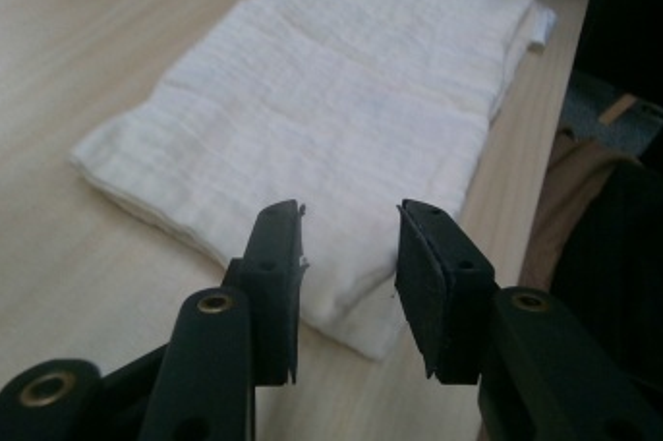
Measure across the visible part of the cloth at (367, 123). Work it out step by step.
Real size ~ 14.1 cm
Edges: (213, 31), (468, 184)
Apparent size = sqrt((468 - 213)**2 + (184 - 31)**2) = 297 px
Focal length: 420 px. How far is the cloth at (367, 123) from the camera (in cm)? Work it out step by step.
Distance from the camera = focal length * real size / apparent size = 420 * 14.1 / 297 = 19.9 cm
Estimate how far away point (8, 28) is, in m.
0.19
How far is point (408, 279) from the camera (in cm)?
10.1
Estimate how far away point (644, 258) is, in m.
0.24
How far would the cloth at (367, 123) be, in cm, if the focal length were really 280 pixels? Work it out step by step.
Distance from the camera = focal length * real size / apparent size = 280 * 14.1 / 297 = 13.3 cm
